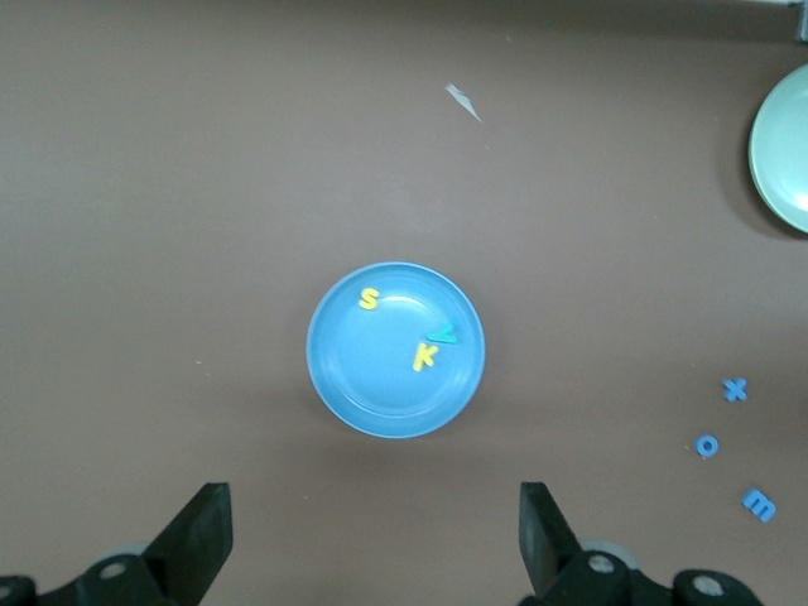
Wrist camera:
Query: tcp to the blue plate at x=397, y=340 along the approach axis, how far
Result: about 39.9 cm
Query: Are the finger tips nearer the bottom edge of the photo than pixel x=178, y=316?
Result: yes
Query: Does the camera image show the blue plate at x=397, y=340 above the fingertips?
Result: yes
